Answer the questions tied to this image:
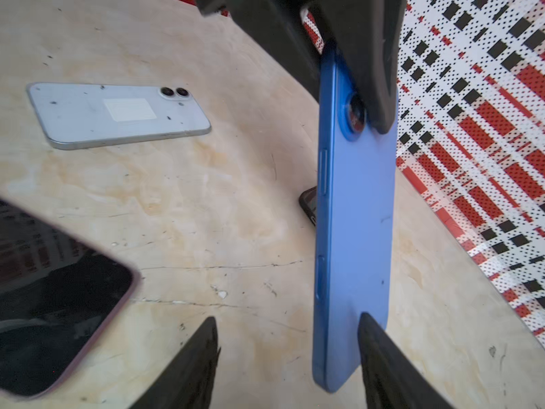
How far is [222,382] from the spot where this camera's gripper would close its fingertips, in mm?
101

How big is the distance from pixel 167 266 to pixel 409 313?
10.97 inches

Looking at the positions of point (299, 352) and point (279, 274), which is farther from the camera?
point (279, 274)

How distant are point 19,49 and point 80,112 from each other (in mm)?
94

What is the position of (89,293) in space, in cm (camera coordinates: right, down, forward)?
(-11.2, 5.1, 14.9)

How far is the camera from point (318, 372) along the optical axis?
89 mm

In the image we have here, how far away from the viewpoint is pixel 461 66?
41.7cm

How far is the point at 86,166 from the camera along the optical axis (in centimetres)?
20.0

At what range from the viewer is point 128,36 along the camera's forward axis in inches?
12.37

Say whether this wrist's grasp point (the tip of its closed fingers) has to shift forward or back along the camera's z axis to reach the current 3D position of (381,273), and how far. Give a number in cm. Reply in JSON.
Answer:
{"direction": "forward", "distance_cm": 2.6}

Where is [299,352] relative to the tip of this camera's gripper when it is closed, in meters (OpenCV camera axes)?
(0.019, 0.068, 0.099)

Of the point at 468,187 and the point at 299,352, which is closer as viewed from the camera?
the point at 299,352

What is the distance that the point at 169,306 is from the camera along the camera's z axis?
17.2cm

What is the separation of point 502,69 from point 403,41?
19.4 cm

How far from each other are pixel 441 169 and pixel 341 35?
1.782ft

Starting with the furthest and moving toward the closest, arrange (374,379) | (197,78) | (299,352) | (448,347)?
(197,78), (448,347), (299,352), (374,379)

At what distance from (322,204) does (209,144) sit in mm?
219

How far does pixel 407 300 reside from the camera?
285mm

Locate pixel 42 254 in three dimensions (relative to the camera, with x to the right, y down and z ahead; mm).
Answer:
(-142, 29, 151)

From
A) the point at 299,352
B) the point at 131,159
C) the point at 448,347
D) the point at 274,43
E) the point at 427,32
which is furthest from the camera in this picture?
the point at 427,32

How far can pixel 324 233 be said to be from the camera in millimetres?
87

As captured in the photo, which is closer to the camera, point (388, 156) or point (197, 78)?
point (388, 156)

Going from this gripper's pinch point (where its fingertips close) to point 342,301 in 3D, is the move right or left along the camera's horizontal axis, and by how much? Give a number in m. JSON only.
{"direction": "right", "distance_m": 0.024}

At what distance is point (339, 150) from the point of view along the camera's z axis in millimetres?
89

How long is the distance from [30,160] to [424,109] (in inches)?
24.41

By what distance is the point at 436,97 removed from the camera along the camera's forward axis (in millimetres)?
460

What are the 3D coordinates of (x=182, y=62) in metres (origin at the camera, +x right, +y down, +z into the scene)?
(-0.130, -0.192, 0.336)
